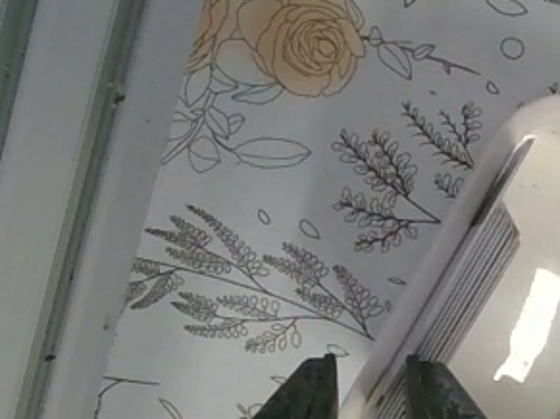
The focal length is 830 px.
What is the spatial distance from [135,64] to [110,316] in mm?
72

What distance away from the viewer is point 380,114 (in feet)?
0.74

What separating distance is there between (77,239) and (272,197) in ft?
0.20

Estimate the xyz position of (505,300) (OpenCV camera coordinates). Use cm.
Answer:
(6.5, 2.6, 23.1)

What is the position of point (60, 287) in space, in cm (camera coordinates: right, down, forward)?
(-6.4, 2.4, 25.4)

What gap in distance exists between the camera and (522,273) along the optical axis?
229 mm

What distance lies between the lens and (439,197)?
22.9cm

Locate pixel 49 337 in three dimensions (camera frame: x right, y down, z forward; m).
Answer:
(-0.068, 0.039, 0.256)

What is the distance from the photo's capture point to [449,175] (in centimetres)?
22.8

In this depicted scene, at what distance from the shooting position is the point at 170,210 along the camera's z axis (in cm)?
23.7

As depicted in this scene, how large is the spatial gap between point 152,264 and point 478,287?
0.388ft

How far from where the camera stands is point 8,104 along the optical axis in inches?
9.99

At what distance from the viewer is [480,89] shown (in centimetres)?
22.3

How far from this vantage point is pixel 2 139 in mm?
256

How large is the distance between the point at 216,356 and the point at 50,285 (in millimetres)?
55

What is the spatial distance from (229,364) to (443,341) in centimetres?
10.9

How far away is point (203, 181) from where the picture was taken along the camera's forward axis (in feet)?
0.77
